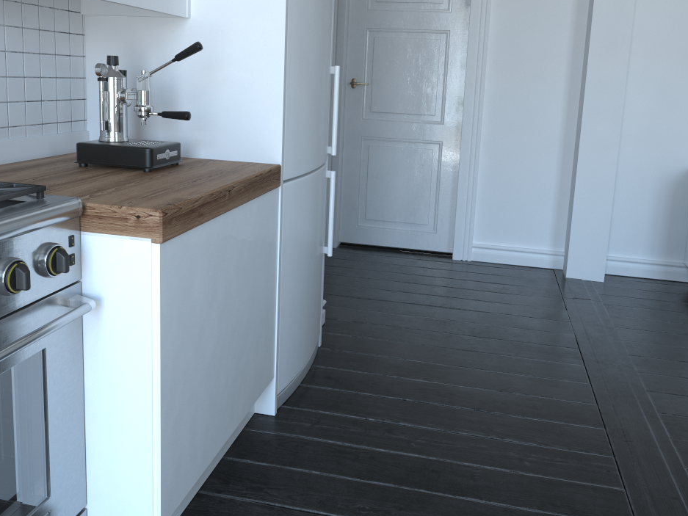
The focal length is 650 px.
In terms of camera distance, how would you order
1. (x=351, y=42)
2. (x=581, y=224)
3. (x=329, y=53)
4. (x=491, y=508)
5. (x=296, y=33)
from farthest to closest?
(x=351, y=42) → (x=581, y=224) → (x=329, y=53) → (x=296, y=33) → (x=491, y=508)

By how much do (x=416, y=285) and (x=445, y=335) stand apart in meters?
0.72

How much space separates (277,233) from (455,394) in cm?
95

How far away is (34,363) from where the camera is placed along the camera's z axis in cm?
132

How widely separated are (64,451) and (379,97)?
128 inches

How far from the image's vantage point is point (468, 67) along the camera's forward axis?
3.96 meters

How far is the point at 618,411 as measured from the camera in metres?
2.43

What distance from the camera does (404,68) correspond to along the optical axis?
13.6 feet

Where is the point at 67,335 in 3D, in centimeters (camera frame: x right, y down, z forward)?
(-58, 16, 140)

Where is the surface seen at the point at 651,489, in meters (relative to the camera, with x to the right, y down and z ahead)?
(0.91, 0.68, 1.99)

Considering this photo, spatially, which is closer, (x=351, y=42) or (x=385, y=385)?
(x=385, y=385)

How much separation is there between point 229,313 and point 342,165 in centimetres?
273

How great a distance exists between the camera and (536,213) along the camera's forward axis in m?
4.14

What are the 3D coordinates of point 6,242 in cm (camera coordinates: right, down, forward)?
(-61, -3, 118)

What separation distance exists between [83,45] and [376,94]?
2402 mm

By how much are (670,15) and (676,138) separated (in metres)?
0.73

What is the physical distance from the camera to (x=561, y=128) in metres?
3.97

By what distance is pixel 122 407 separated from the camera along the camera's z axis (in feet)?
4.86

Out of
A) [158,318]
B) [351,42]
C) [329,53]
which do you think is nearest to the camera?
[158,318]

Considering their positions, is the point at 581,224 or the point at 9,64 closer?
the point at 9,64

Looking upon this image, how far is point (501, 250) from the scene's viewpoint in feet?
13.9

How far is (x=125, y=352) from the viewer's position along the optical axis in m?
1.44

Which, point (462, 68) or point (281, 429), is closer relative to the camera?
point (281, 429)
